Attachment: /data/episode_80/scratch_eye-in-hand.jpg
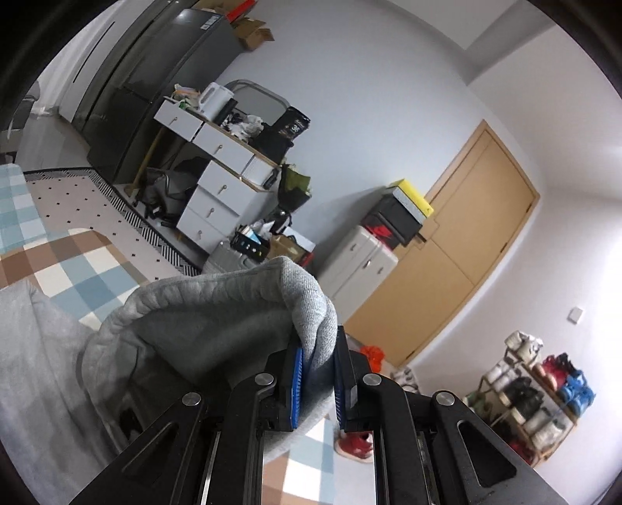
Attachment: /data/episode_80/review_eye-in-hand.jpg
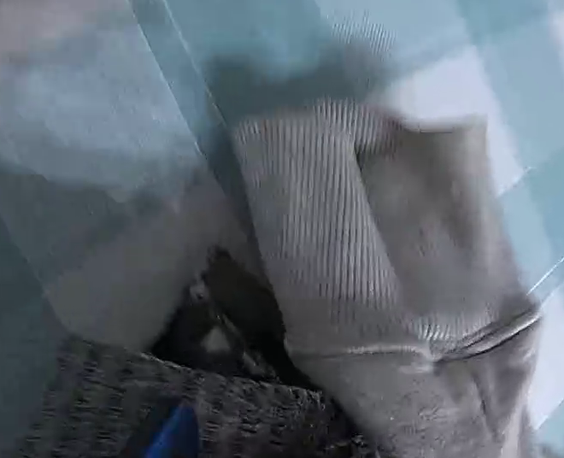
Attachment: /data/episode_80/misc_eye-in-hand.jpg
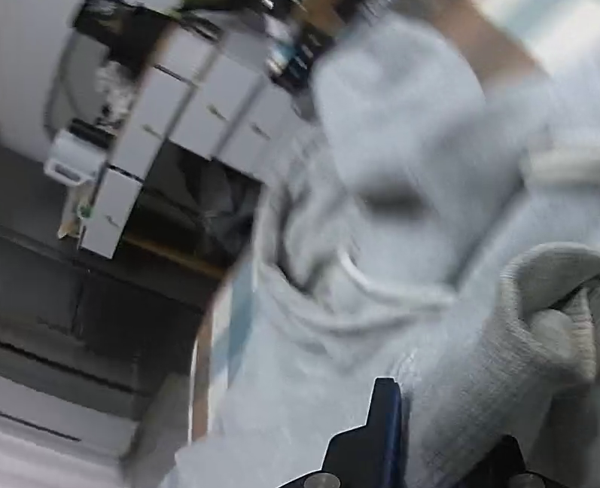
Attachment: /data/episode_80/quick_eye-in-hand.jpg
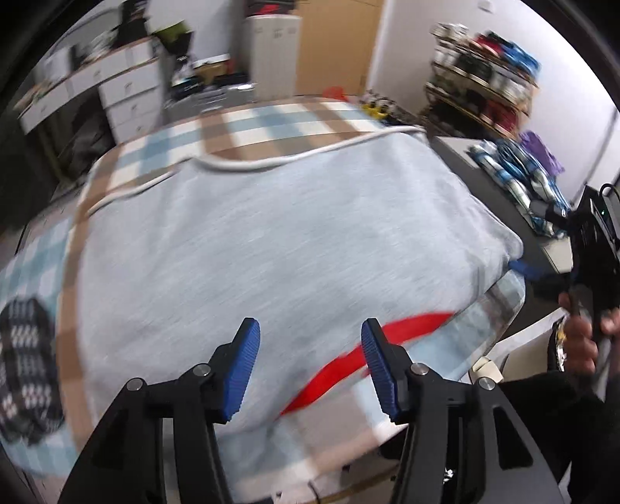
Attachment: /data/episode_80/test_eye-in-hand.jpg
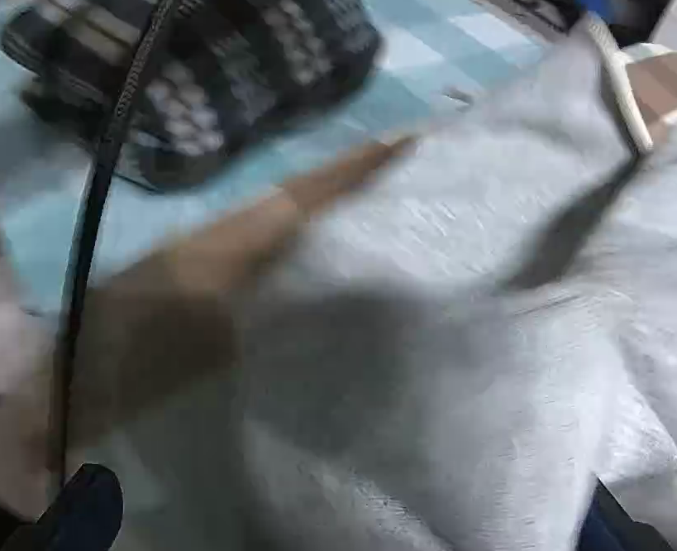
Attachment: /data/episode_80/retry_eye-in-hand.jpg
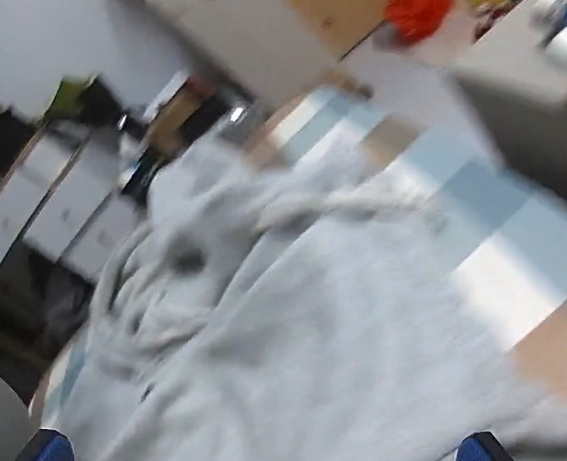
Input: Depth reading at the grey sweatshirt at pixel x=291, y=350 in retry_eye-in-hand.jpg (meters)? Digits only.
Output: 0.24
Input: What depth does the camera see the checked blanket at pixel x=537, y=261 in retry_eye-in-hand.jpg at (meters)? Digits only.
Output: 0.20
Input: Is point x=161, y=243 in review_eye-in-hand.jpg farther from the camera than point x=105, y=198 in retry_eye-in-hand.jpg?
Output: No
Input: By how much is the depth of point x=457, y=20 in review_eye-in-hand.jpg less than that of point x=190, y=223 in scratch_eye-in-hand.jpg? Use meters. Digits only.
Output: 0.95
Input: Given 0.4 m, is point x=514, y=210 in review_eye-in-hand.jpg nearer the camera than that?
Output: Yes
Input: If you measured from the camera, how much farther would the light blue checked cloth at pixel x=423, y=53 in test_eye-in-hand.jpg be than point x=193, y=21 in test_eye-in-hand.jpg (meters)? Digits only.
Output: 0.20
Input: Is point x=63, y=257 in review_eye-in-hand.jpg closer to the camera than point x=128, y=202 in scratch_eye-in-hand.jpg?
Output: Yes
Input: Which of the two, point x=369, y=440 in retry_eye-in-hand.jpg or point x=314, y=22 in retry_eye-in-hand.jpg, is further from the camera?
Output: point x=314, y=22 in retry_eye-in-hand.jpg
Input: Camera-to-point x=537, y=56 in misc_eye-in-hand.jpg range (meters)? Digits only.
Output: 0.27
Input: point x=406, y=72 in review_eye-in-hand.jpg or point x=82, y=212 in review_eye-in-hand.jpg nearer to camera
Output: point x=82, y=212 in review_eye-in-hand.jpg
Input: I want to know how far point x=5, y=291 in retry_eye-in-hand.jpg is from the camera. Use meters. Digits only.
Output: 1.81
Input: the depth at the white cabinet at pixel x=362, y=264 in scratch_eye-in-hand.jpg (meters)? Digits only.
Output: 1.15
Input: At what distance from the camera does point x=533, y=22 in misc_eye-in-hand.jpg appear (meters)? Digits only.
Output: 0.29
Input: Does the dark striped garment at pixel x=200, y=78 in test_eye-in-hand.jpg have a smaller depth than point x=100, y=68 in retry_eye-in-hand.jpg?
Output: Yes
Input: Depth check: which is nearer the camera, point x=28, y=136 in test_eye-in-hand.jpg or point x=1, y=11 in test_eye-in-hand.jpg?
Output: point x=28, y=136 in test_eye-in-hand.jpg
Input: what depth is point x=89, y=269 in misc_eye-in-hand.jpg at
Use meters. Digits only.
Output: 1.70
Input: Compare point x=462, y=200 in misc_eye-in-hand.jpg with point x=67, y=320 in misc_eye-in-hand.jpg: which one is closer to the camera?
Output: point x=462, y=200 in misc_eye-in-hand.jpg
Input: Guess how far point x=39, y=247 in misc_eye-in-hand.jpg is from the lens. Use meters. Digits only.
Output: 1.62
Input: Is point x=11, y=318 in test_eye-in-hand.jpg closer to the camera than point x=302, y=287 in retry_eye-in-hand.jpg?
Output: No
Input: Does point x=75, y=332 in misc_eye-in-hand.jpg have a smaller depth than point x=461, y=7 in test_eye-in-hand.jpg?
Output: No
